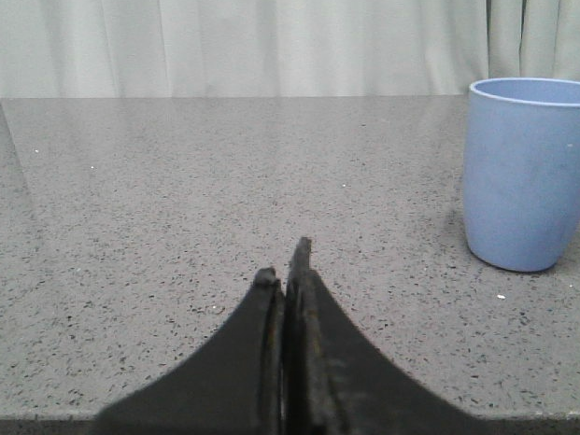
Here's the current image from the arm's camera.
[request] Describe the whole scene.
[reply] A speckled grey surface stretches away toward a pale, panelled or curtained background. A plain blue cup stands on the right, partly cut off by the edge of the photo. Dark, pointed gripper fingers reach in from the bottom centre.
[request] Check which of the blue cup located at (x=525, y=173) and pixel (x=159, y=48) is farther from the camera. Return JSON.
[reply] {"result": "pixel (x=159, y=48)"}
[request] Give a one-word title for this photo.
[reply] Countertop
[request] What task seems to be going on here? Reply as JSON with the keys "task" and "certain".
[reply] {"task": "possibly approaching or reaching for the cup", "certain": false}
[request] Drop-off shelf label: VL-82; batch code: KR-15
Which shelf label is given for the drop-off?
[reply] Shelf label VL-82
